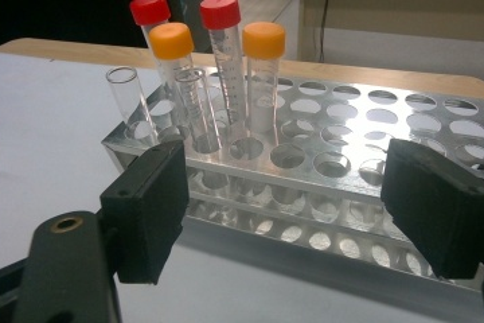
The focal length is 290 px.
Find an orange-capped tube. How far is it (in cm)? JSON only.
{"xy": [264, 41], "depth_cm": 13.5}
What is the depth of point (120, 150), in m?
0.176
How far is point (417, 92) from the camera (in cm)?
19.5
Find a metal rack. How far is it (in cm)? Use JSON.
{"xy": [451, 121], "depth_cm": 17.2}
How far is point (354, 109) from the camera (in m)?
0.184
